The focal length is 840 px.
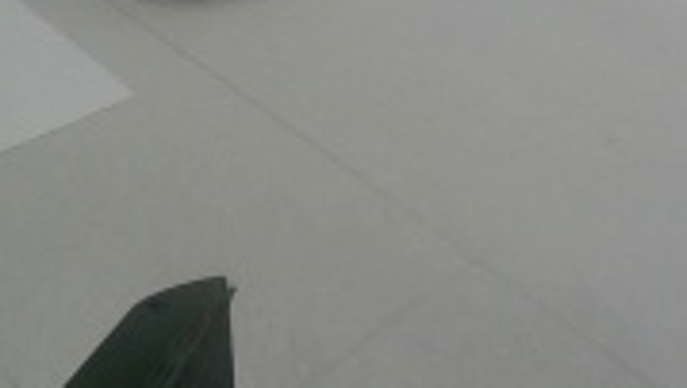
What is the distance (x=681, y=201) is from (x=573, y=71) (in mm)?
59

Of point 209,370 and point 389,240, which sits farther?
point 389,240

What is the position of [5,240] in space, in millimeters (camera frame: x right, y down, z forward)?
(-74, 11, 190)

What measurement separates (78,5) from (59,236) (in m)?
0.10

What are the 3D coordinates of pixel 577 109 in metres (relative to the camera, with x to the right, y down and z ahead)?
(0.065, -0.023, 0.231)

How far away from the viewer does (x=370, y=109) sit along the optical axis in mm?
229

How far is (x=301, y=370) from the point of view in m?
0.16

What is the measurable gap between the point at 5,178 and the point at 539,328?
0.426ft

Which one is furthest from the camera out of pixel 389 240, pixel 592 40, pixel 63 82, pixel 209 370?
pixel 592 40

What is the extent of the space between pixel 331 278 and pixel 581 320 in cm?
5.4

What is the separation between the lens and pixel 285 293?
0.585 ft

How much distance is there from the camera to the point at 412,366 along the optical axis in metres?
0.16

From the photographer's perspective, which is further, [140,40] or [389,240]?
[140,40]

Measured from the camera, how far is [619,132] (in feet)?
0.73

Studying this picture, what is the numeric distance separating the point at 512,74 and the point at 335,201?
0.07 meters

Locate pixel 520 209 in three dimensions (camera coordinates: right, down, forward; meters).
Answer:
(0.043, 0.004, 0.199)

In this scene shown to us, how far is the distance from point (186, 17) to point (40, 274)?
10.8 cm

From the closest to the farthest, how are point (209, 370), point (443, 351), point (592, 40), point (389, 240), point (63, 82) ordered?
point (209, 370) → point (443, 351) → point (389, 240) → point (63, 82) → point (592, 40)

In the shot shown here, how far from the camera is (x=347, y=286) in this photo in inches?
7.10

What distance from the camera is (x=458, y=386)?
0.16 meters

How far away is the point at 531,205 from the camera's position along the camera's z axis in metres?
0.20

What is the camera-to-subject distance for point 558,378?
16.2cm

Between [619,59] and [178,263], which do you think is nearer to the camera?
[178,263]
